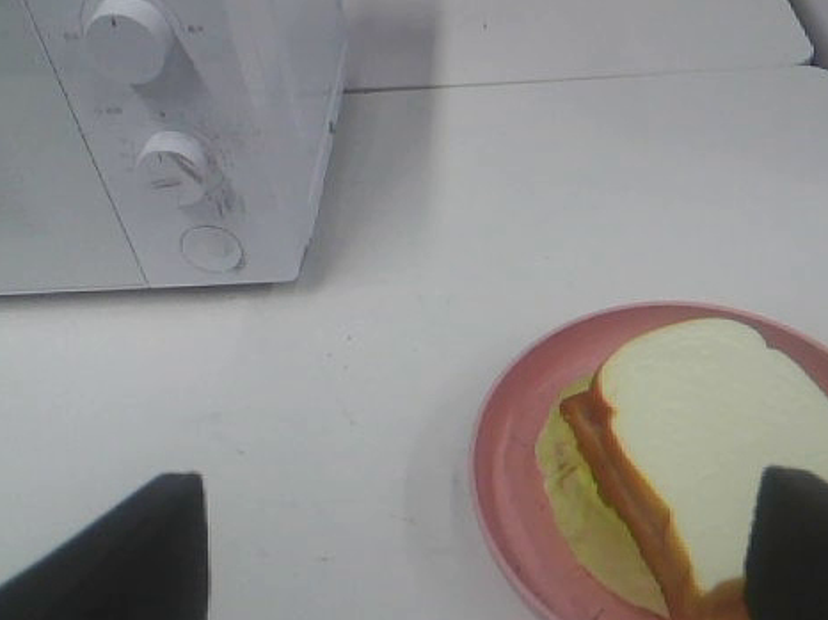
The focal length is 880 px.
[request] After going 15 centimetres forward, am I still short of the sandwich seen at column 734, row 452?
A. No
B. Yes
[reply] B
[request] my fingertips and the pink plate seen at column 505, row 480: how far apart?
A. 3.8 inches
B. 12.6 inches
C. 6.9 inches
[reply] B
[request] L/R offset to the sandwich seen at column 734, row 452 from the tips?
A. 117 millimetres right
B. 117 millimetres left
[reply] A
